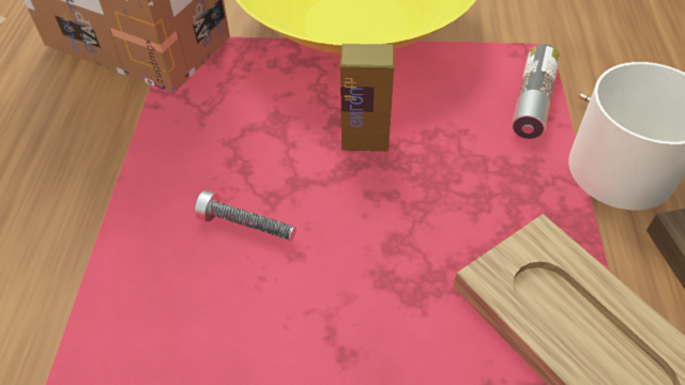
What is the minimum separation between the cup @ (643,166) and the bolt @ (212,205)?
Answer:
approx. 15.1 centimeters
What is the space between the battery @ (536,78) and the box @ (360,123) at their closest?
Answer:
approx. 6.8 centimeters
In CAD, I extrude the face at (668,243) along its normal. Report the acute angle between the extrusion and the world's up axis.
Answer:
approx. 89°
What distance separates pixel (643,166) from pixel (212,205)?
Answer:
approx. 20.9 centimeters
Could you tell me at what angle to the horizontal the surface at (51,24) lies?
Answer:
approx. 90°
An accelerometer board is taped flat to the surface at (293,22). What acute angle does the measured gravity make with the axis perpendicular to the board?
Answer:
approx. 41°
